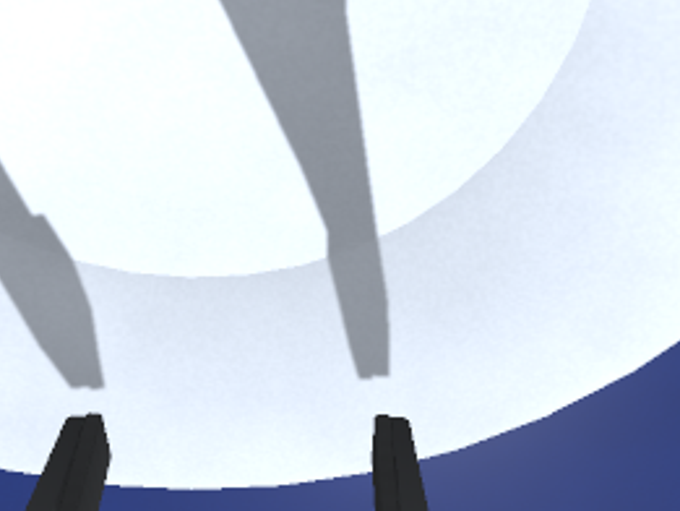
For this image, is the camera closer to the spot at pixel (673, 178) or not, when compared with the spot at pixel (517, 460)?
Yes.
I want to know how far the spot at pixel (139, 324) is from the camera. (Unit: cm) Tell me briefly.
The depth is 11.6 cm.
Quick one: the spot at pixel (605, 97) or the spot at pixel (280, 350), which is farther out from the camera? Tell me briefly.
The more distant is the spot at pixel (280, 350).
